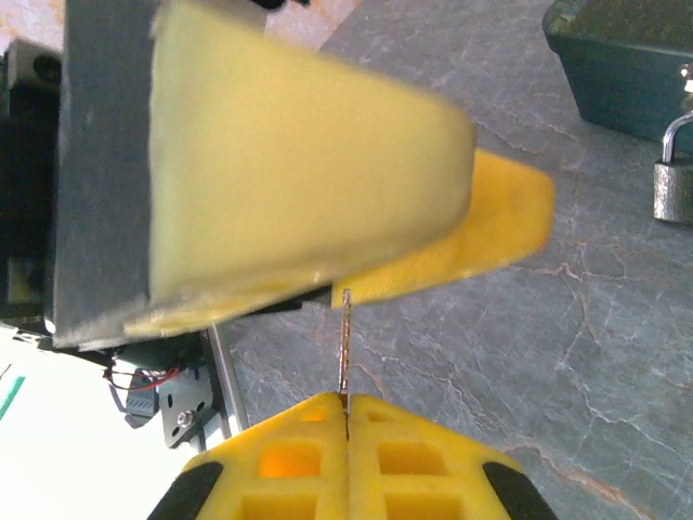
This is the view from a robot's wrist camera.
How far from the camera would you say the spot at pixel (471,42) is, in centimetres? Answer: about 36.2 cm
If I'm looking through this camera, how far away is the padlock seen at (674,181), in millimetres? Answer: about 194 mm
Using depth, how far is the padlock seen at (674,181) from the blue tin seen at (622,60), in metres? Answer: about 0.061 m
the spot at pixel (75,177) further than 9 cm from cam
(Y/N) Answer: N
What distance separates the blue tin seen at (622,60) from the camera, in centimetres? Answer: about 19.2 cm
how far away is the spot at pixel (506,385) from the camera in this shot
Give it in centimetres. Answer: about 22.4 cm
